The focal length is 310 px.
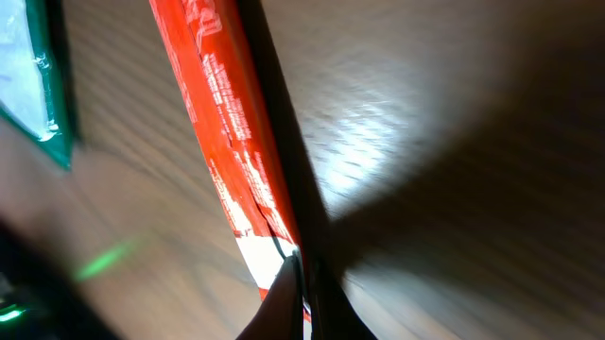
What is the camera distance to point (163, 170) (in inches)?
5.13

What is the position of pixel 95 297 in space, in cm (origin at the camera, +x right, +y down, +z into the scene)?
(-16.6, 10.4, 24.7)

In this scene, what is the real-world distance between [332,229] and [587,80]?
0.221ft

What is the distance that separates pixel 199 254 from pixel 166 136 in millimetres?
56

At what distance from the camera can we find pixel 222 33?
0.080 meters

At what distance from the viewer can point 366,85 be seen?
0.074 meters

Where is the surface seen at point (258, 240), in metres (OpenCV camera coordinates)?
(-0.014, 0.025, 0.105)

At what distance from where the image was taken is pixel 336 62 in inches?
2.96

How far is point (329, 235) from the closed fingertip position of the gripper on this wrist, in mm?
17

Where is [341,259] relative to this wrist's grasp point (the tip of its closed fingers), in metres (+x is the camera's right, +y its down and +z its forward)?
(0.014, -0.006, 0.003)

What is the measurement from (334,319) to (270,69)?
6.4 cm

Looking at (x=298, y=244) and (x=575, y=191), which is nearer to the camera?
(x=575, y=191)

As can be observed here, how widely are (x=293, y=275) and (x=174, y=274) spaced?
10.8 centimetres

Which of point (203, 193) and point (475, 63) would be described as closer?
point (475, 63)

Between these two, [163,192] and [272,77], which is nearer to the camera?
[272,77]

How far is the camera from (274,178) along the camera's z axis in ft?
0.298

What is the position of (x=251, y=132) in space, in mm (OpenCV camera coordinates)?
(-13, -10, 87)

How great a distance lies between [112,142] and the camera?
0.144 metres

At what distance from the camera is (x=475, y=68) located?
0.201ft

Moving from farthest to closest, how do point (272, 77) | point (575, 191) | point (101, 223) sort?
point (101, 223) > point (272, 77) > point (575, 191)

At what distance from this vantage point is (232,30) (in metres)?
0.081

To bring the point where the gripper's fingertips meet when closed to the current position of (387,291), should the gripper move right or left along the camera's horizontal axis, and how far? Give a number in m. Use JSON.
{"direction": "right", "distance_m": 0.027}

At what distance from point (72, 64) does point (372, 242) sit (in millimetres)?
149

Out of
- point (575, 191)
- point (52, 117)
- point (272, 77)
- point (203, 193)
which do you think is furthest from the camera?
point (52, 117)

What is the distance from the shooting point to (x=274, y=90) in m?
0.087

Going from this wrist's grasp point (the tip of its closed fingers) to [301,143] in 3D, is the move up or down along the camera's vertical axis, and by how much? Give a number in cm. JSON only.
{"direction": "up", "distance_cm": 4.2}
